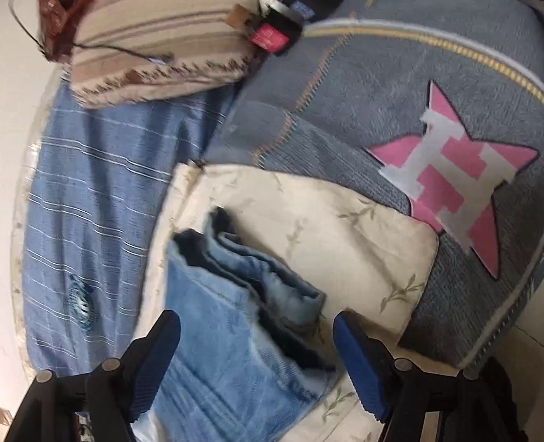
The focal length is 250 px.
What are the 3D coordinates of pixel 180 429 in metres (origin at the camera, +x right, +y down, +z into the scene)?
(-0.093, 0.219, 0.187)

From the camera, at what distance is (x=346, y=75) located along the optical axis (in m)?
0.166

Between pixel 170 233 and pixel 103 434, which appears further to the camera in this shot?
pixel 170 233

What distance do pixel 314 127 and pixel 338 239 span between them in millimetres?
91

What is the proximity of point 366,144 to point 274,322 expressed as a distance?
112mm

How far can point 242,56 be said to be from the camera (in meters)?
0.299

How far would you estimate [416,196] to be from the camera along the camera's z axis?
110 millimetres

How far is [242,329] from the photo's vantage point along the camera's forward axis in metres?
0.134

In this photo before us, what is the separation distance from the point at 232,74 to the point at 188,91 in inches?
3.06

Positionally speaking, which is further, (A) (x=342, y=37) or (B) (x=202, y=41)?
(B) (x=202, y=41)

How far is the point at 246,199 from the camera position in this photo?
21.4 centimetres

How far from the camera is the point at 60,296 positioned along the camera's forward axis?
0.490 m

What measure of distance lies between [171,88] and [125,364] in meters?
0.373

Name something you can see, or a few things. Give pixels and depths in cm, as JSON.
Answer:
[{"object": "jeans", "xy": [225, 349], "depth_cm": 14.5}, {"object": "pink star", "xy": [456, 184], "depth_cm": 9.8}]

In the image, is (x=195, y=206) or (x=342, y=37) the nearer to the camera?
(x=342, y=37)

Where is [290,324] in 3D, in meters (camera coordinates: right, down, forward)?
(0.010, 0.054, 0.126)

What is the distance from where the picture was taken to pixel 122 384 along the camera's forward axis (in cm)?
5.7

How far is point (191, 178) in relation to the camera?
0.358 m
